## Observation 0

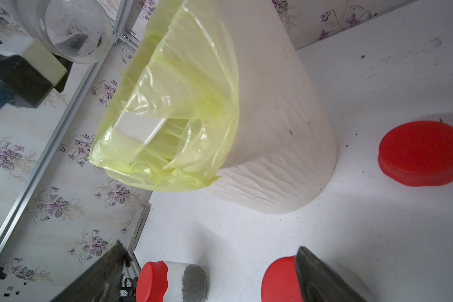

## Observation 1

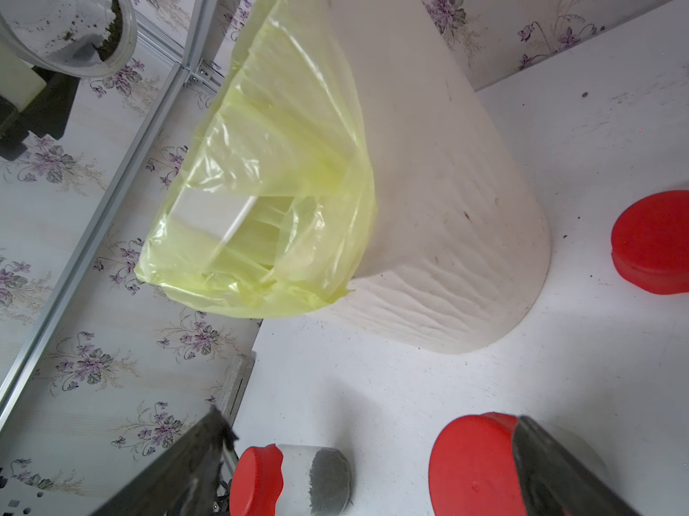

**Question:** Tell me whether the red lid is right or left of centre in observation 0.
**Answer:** Left.

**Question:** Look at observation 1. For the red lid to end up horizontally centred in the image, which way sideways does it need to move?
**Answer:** Left.

